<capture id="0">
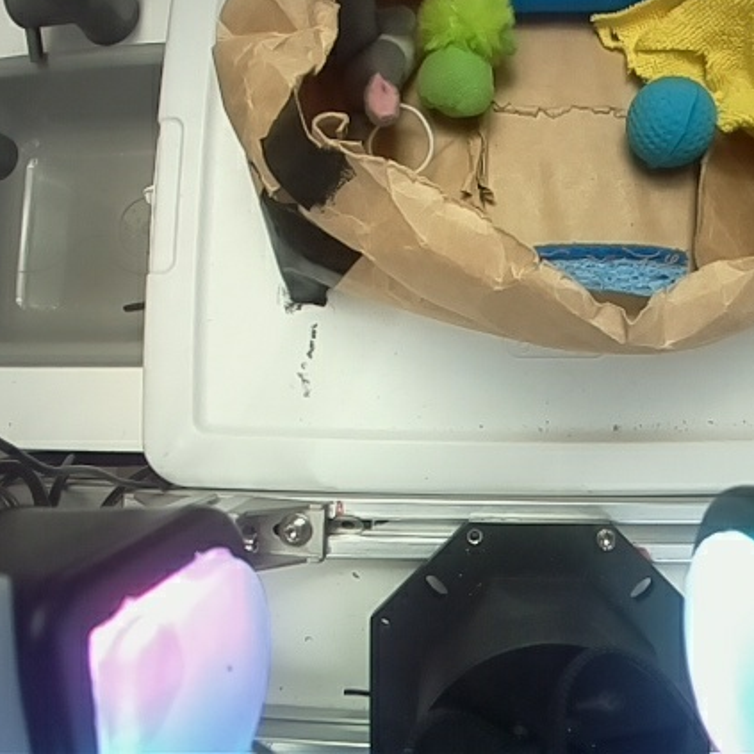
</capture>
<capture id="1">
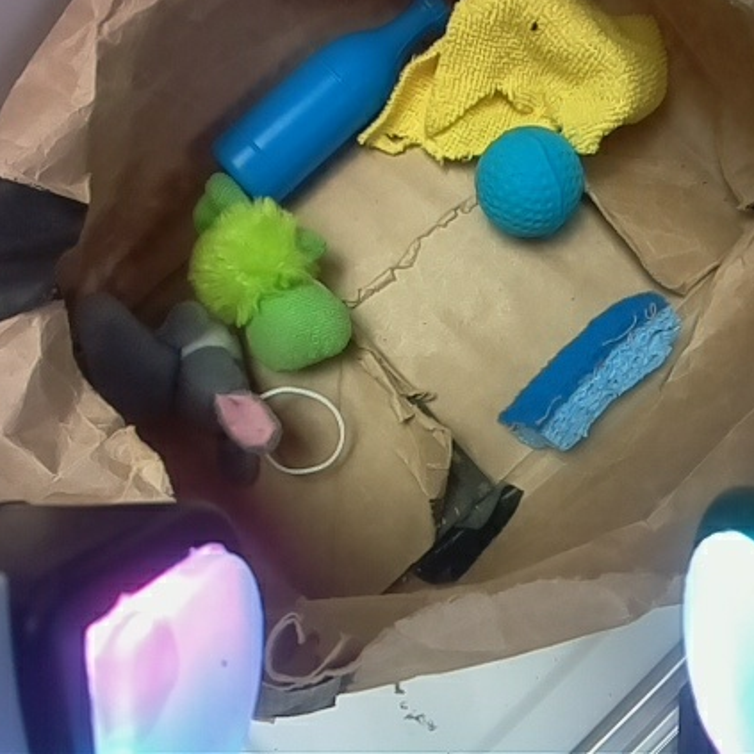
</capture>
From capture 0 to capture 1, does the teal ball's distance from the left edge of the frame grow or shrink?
shrink
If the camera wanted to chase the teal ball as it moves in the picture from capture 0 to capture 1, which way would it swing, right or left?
left
